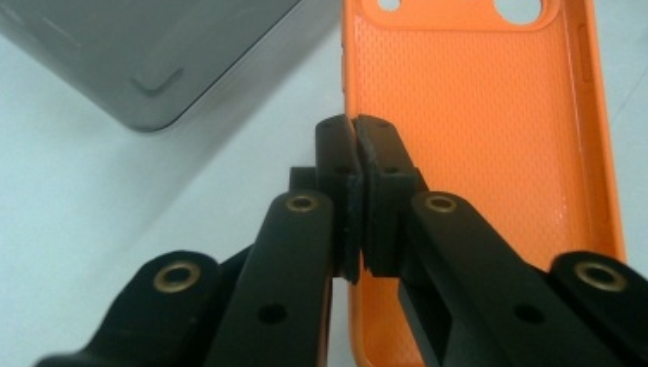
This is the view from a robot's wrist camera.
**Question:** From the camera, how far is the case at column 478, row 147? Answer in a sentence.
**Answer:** The distance between the lens and the case at column 478, row 147 is 10.8 centimetres.

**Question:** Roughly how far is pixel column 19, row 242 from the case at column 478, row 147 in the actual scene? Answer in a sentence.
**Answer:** From pixel column 19, row 242 to the case at column 478, row 147 it is 20.3 centimetres.

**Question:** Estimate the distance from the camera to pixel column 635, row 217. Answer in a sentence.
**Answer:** The camera is separated from pixel column 635, row 217 by 18.3 centimetres.

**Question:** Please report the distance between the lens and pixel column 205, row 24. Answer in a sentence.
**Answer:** Looking through the camera, pixel column 205, row 24 is about 20.4 centimetres away.

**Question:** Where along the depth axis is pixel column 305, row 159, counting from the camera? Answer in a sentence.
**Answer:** The camera's distance to pixel column 305, row 159 comes out to 18.7 centimetres.

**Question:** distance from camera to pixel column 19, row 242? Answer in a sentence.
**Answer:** Pixel column 19, row 242 sits 17.5 centimetres from the camera.

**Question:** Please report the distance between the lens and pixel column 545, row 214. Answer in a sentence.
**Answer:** Pixel column 545, row 214 has a depth from the camera of 10.6 centimetres.

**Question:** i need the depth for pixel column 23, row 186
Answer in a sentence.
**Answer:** From the lens, pixel column 23, row 186 is about 18.2 centimetres away.

